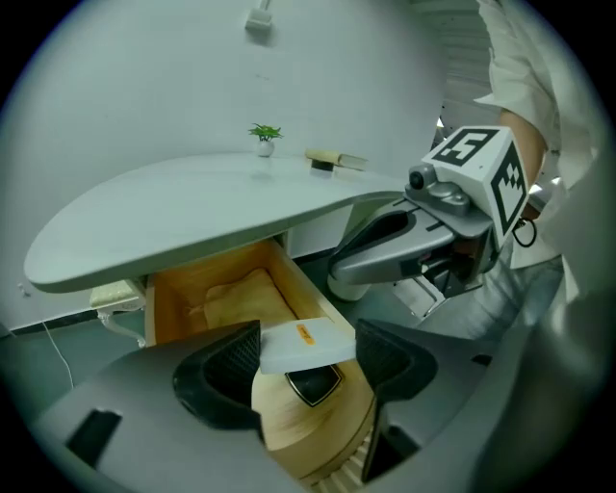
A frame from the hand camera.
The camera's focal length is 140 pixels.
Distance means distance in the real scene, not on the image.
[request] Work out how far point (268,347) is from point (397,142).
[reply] roughly 1.437 metres
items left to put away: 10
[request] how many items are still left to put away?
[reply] there are 10 items left to put away.
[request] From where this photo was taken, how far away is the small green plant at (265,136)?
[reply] roughly 0.342 metres
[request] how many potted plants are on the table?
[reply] just one
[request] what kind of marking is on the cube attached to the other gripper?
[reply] it has black and white square marker patterns on its faces.
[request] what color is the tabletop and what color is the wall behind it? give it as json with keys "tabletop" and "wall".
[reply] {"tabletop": "white", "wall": "white"}
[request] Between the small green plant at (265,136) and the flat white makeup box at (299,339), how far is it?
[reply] roughly 0.471 metres
